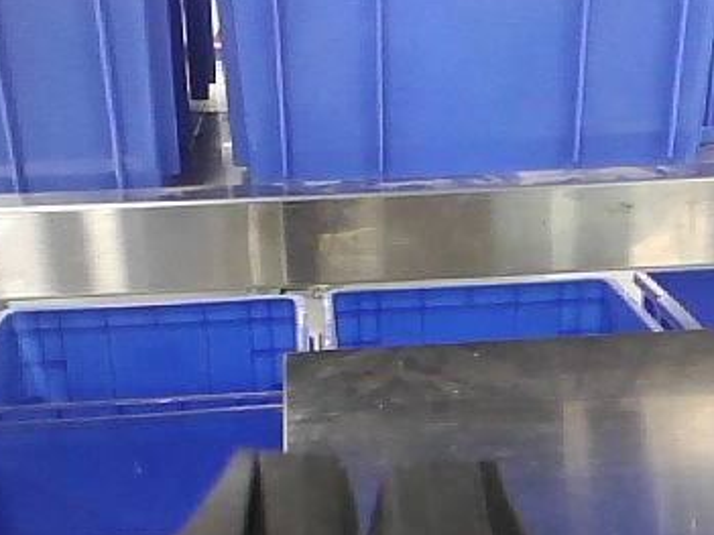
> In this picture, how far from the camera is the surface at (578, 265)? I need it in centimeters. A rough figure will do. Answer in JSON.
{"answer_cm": 64}
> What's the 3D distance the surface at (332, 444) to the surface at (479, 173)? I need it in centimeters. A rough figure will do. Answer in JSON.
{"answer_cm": 24}
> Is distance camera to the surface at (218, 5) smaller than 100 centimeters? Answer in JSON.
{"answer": true}
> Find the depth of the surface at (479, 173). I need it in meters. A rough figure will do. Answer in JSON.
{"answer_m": 0.69}
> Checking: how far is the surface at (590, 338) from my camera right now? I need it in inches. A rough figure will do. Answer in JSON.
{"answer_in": 26}
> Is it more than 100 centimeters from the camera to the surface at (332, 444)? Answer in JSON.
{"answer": false}
